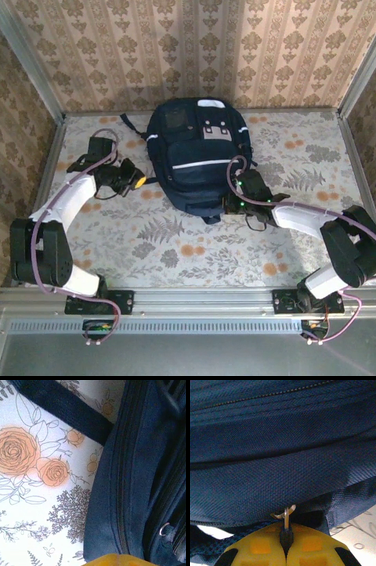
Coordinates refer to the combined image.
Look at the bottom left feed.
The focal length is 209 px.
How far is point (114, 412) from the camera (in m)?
0.216
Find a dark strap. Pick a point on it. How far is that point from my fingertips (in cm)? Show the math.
Where the fingertips would meet: at (118, 563), depth: about 9.4 cm
Dark strap: at (48, 398), depth: about 16.7 cm
Ahead = object depth - fingertip depth = 16.7 - 9.4 = 7.3 cm
Right of the fingertips: about -5.5 cm
Down from the fingertips: about -10.5 cm
Total distance = sqrt(ahead^2 + right^2 + down^2) = sqrt(7.3^2 + (-5.5)^2 + (-10.5)^2) = 13.9 cm
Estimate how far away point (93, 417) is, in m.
0.199
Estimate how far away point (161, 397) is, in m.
0.141
